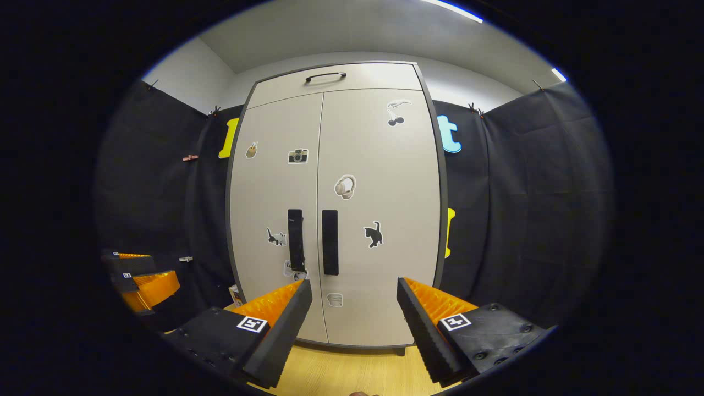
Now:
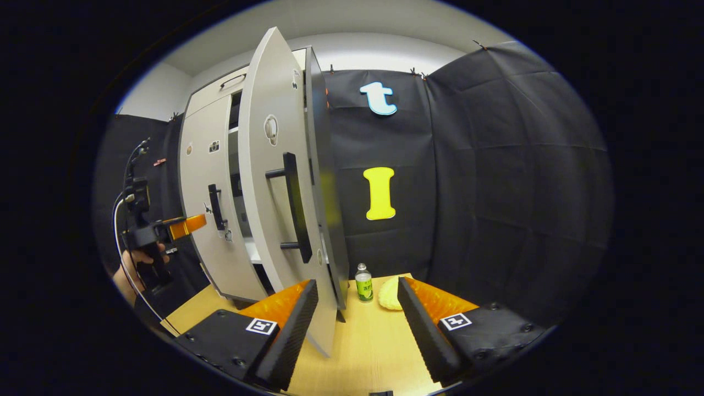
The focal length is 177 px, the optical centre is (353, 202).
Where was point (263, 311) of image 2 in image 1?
on the gripper
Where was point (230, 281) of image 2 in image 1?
hidden
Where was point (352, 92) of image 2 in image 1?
hidden
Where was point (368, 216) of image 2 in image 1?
hidden
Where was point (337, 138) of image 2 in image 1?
hidden
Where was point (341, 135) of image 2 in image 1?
hidden
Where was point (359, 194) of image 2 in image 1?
hidden
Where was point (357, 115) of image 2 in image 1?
hidden
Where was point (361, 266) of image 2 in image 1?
hidden
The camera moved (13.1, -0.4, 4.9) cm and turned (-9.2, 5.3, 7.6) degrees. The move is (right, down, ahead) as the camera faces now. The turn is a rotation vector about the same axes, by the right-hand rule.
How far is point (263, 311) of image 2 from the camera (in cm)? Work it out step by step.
Match in image 1: it moves with the camera, so can't triangulate
Depth: about 7.8 cm
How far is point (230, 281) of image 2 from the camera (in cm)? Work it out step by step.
Match in image 1: hidden, so can't triangulate
Depth: about 31.3 cm
